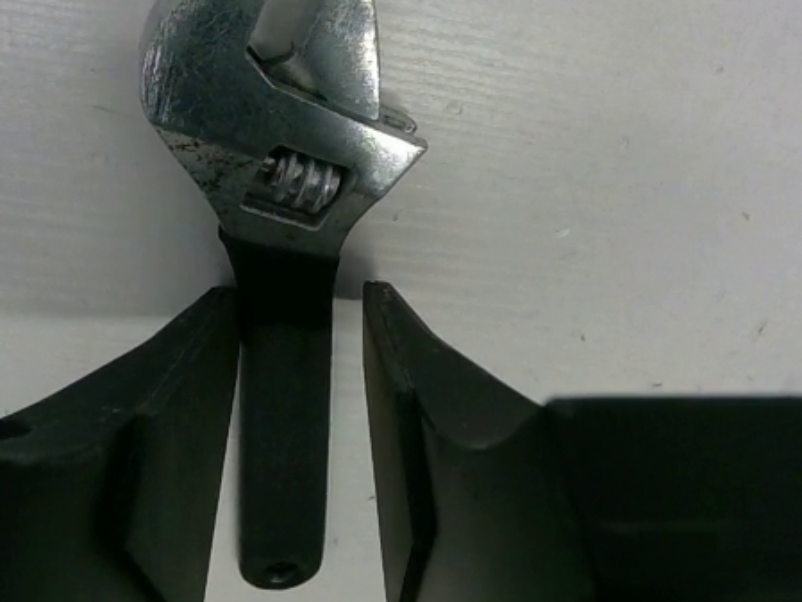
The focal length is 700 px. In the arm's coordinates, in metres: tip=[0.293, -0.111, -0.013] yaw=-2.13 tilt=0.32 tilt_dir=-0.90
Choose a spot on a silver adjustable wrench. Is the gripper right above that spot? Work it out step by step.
Silver adjustable wrench: pixel (290, 145)
Where the gripper would land: (297, 295)
Error right in the image ≈ -0.002 m
Error up in the image ≈ 0.044 m
Image right, in the arm's axes = (cos(yaw), sin(yaw)) = (cos(-2.13), sin(-2.13)) = (-0.531, -0.848)
Image up, in the arm's axes = (-sin(yaw), cos(yaw)) = (0.848, -0.531)
Move = error right × image right + error up × image up = -0.002 × (-0.531, -0.848) + 0.044 × (0.848, -0.531) = (0.038, -0.022) m
New position = tip + move = (0.293, -0.111) + (0.038, -0.022) = (0.331, -0.133) m
Distance to move = √(0.038² + (-0.022)²) = 0.044 m
Lined up (within 0.02 m)? 0.044 ≥ 0.02, so no
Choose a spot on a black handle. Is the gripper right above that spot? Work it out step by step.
Black handle: pixel (286, 288)
Where the gripper would land: (297, 295)
Error right in the image ≈ -0.003 m
Error up in the image ≈ 0.014 m
Image right, in the arm's axes = (cos(yaw), sin(yaw)) = (cos(-2.13), sin(-2.13)) = (-0.531, -0.848)
Image up, in the arm's axes = (-sin(yaw), cos(yaw)) = (0.848, -0.531)
Move = error right × image right + error up × image up = -0.003 × (-0.531, -0.848) + 0.014 × (0.848, -0.531) = (0.013, -0.005) m
New position = tip + move = (0.293, -0.111) + (0.013, -0.005) = (0.306, -0.116) m
Distance to move = √(0.013² + (-0.005)²) = 0.014 m
Lined up (within 0.02 m)? 0.014 < 0.02, so yes
